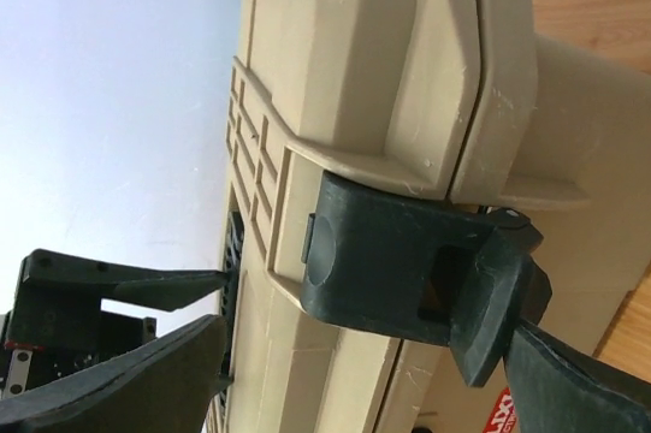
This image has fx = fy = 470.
Drag the black latch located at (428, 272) horizontally toward the nearest side edge of the frame. Which of its sides is at the front, right or left?
A: right
B: left
A: right
Of the left or right border of the picture, which does the black latch sit nearer to?
A: left
B: right
B: right
